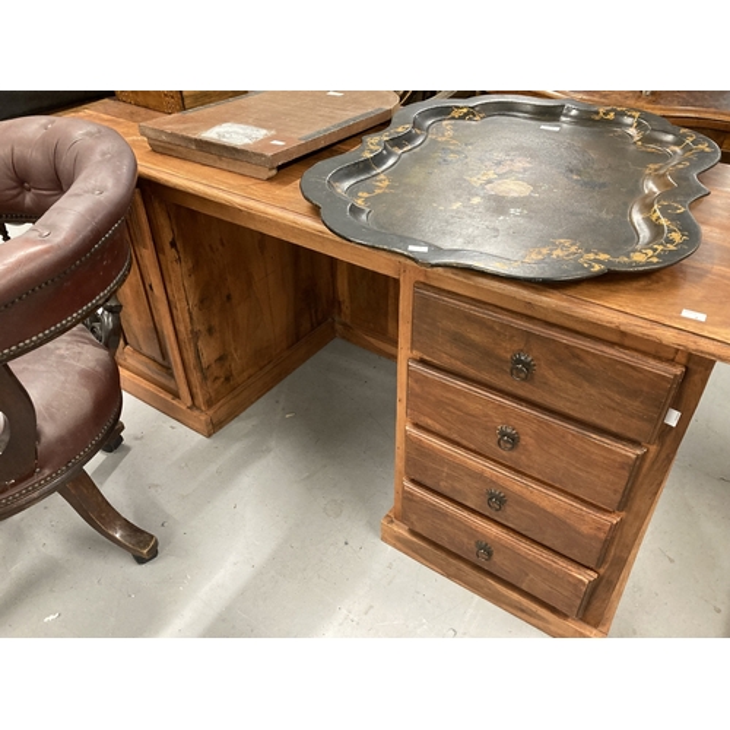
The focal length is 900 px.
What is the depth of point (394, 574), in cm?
172.0
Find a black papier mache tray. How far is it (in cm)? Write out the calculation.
Position in the image: (520, 189)
Edges: (301, 186), (707, 191)
Apparent size = sqrt((707 - 301)**2 + (191 - 186)**2) = 406 px
True size ~ 65.3 cm
Depth = focal length * true size / apparent size = 900 * 65.3 / 406 = 144.8 cm
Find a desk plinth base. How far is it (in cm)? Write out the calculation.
Position in the image: (481, 583)
Edges: (381, 527), (603, 635)
Apparent size = sqrt((603 - 381)**2 + (635 - 527)**2) = 247 px
True size ~ 45.8 cm
Depth = focal length * true size / apparent size = 900 * 45.8 / 247 = 166.9 cm
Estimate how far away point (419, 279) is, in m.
1.356
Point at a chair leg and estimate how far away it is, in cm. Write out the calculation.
Position in the image: (108, 519)
Edges: (67, 482), (152, 558)
Apparent size = sqrt((152 - 67)**2 + (558 - 482)**2) = 114 px
True size ~ 21.5 cm
Depth = focal length * true size / apparent size = 900 * 21.5 / 114 = 169.7 cm
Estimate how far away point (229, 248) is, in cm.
187.0
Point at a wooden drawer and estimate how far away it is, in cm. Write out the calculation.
Position in the image: (552, 362)
Edges: (415, 319), (666, 406)
Apparent size = sqrt((666 - 415)**2 + (406 - 319)**2) = 266 px
True size ~ 38.6 cm
Depth = focal length * true size / apparent size = 900 * 38.6 / 266 = 130.6 cm
